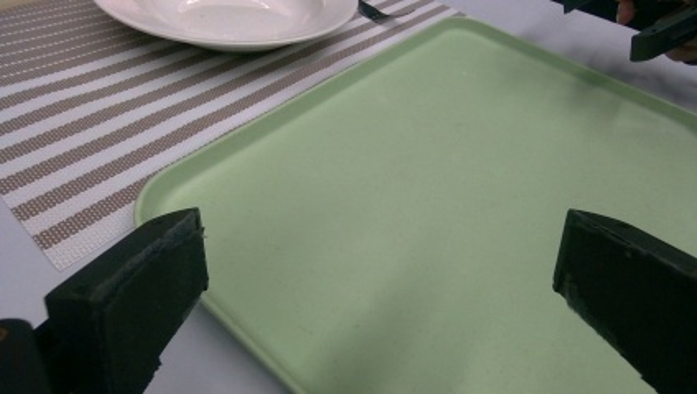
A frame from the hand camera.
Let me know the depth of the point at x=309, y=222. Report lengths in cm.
19
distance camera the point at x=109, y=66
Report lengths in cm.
26
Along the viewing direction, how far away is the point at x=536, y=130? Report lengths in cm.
28
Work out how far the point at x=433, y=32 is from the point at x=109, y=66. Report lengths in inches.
11
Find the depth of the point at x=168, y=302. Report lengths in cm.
7
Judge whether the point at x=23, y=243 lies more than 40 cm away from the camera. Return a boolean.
False
